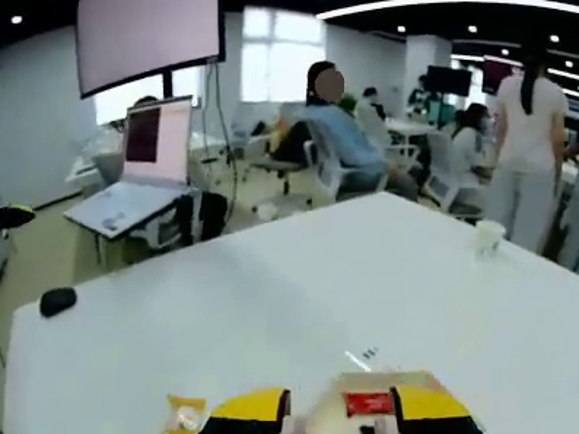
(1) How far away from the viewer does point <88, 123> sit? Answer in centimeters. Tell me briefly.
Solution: Measured from the camera, point <88, 123> is 354.8 cm away.
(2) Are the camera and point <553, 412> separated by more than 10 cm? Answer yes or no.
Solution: Yes.
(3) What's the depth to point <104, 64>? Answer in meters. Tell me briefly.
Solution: The camera sees point <104, 64> at a depth of 0.679 m.
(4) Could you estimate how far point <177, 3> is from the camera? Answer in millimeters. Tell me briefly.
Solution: The distance from the camera to point <177, 3> is 519 mm.
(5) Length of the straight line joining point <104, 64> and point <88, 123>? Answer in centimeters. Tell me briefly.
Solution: The vector from point <104, 64> to point <88, 123> has a length of 382.1 cm.
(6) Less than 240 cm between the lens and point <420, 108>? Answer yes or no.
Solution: No.
